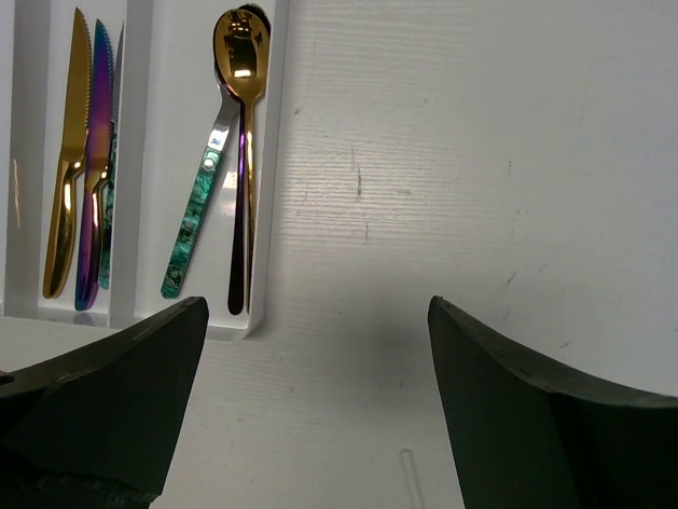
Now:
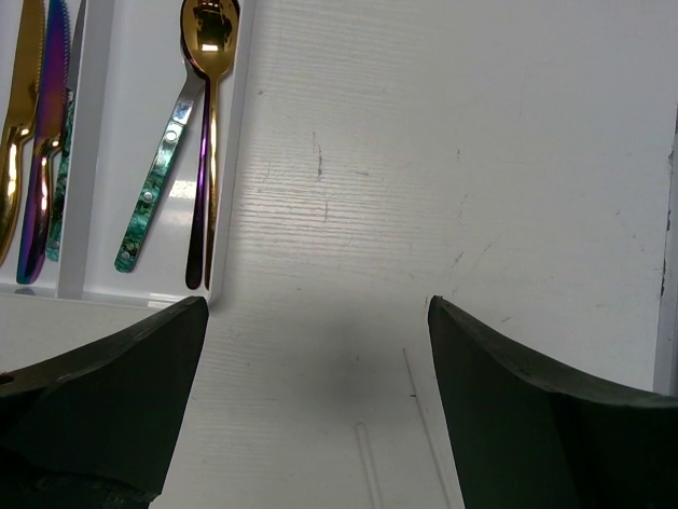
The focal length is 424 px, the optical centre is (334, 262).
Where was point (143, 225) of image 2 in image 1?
[186, 253]
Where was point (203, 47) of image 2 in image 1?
[235, 74]
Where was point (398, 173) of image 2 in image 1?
[443, 189]
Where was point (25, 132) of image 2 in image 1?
[77, 165]
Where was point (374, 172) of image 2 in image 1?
[417, 189]
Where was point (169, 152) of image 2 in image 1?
[207, 180]
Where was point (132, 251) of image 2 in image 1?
[176, 279]
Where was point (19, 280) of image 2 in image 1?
[77, 307]
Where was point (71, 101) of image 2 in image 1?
[115, 134]
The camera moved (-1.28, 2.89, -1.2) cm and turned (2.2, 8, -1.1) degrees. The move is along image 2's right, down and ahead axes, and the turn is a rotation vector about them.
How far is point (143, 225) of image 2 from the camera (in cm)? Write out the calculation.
In image 1: (186, 253)
Lens distortion: small
Without the rotation = (186, 253) rotated by (-2.2, -8, 1.1) degrees = (116, 266)
Parallax in y = 266 - 225 = 41 px
Pixels from centre = 266 - 262 = 4 px
Depth = (focal length × move down - pixels from centre × move ahead) / parallax = (424 × 2.89 - 4 × (-1.2)) / 41 = (1225.36 - (-4.8)) / 41 = 1230.16 / 41 = 30.0 cm
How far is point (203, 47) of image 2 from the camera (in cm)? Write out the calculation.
In image 1: (235, 74)
Lens distortion: small
Without the rotation = (235, 74) rotated by (-2.2, -8, 1.1) degrees = (176, 83)
Parallax in y = 83 - 47 = 36 px
Pixels from centre = 83 - 262 = -179 px
Depth = (focal length × move down - pixels from centre × move ahead) / parallax = (424 × 2.89 - (-179) × (-1.2)) / 36 = (1225.36 - 214.8) / 36 = 1010.56 / 36 = 28.1 cm
